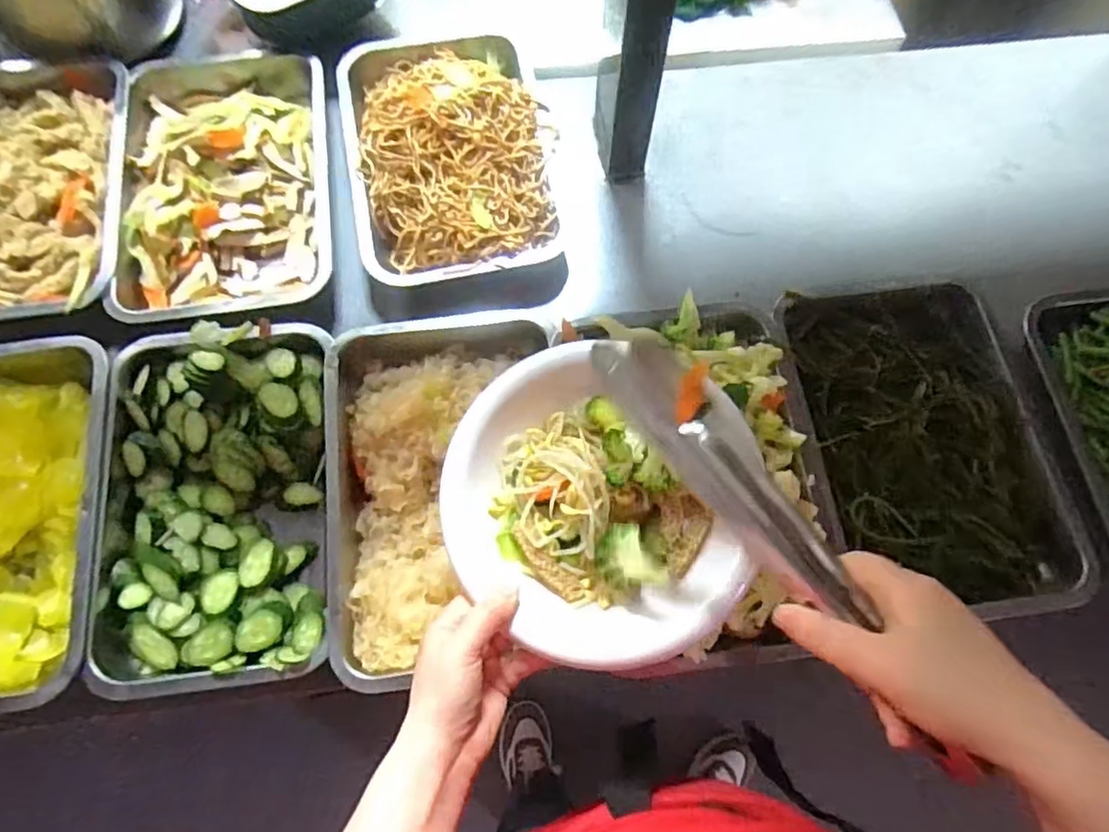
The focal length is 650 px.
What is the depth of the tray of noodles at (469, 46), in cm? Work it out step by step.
Edge pixels: (430, 39), (466, 306)
Physical size ~ 26.9 cm
Size in the image = sqrt((466 - 430)**2 + (306 - 39)**2) = 269 px
Distance from the camera = focal length * physical size / size in the image = 650 * 26.9 / 269 = 65.0 cm
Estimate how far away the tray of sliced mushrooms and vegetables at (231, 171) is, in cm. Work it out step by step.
Edge pixels: (217, 56), (217, 314)
Physical size ~ 25.6 cm
Size in the image = 314 - 56 = 258 px
Distance from the camera = focal length * physical size / size in the image = 650 * 25.6 / 258 = 64.5 cm
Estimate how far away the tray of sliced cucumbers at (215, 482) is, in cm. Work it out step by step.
Edge pixels: (213, 322), (206, 691)
Physical size ~ 31.6 cm
Size in the image = sqrt((213 - 206)**2 + (691 - 322)**2) = 369 px
Distance from the camera = focal length * physical size / size in the image = 650 * 31.6 / 369 = 55.7 cm
